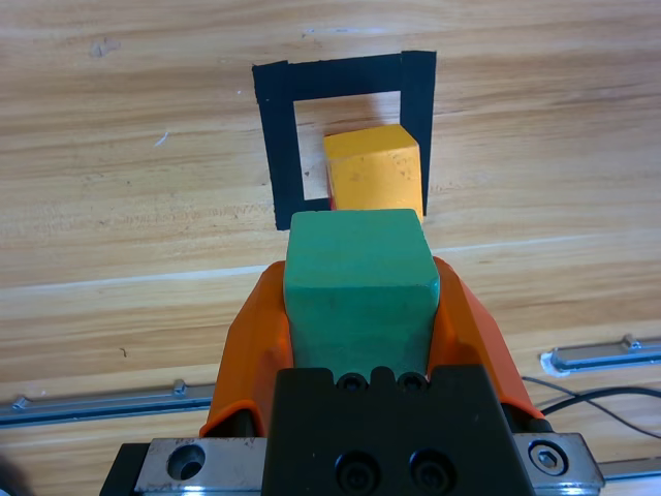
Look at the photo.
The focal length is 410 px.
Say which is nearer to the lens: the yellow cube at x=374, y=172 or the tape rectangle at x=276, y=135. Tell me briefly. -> The yellow cube is closer to the camera.
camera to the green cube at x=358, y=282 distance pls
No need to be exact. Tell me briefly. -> I'd estimate 10cm.
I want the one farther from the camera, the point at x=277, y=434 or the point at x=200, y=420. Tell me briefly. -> That's the point at x=200, y=420.
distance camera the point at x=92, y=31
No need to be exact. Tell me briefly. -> Around 21cm.
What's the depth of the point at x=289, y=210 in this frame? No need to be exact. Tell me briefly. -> It's roughly 27cm from the lens.
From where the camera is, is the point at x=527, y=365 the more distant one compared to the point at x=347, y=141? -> Yes.
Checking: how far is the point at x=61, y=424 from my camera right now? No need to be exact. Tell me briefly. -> About 36cm.
